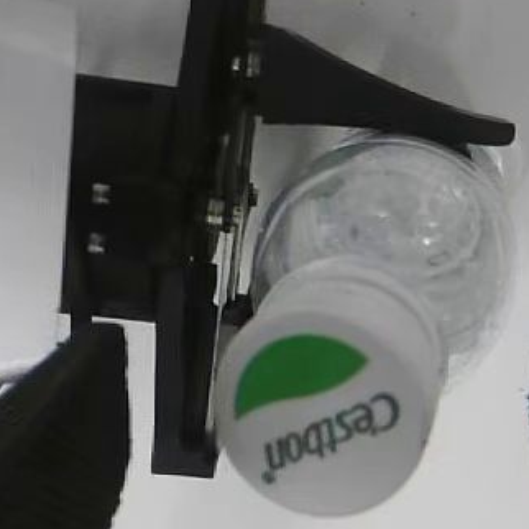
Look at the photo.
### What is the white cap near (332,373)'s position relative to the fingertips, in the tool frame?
0.0 cm left; 1.2 cm up; 1.4 cm back

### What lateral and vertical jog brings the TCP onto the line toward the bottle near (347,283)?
0.2 cm right; 1.8 cm up

